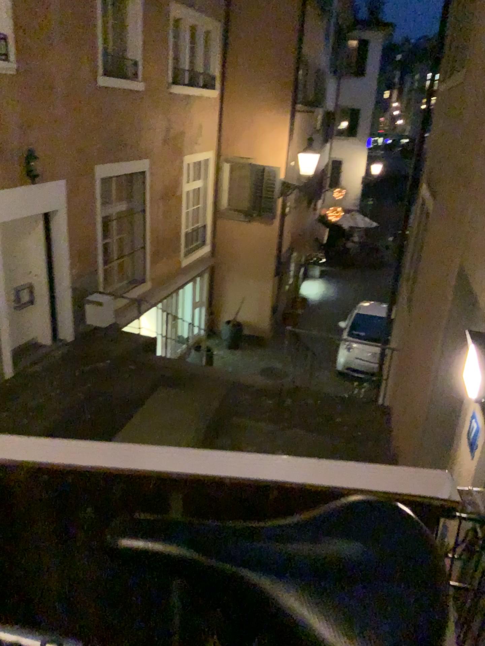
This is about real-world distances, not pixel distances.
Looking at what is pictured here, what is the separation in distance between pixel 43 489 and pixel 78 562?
15cm

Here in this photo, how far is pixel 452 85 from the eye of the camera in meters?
4.20

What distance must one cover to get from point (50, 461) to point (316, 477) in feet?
1.15

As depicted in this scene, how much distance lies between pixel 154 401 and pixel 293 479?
14.3 feet

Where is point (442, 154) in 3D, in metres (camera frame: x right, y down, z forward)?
(1.57, -1.27, 4.20)

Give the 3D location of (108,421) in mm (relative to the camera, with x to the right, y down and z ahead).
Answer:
(-1126, 895, 4551)

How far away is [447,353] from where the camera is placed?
3.64m

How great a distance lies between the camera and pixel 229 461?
2.35ft

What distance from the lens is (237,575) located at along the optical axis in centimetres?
43

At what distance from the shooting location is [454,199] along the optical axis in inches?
145

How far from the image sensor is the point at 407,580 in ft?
1.27

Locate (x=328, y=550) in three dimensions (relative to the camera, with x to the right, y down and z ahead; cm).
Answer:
(7, 18, 42)

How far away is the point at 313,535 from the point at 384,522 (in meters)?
0.06

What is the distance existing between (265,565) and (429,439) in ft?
12.5

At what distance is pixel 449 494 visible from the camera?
0.71m

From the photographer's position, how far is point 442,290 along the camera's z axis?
3686 mm

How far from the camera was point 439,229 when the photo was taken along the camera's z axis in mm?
3998
